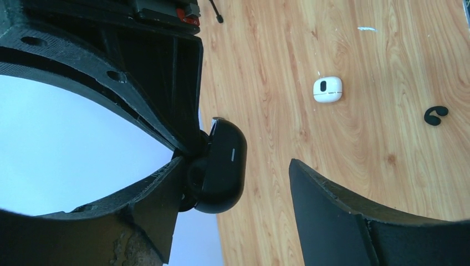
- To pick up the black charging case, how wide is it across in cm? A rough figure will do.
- 3 cm
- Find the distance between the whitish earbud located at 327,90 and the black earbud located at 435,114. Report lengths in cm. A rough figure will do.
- 16 cm
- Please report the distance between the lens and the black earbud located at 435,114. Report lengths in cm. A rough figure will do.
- 32 cm
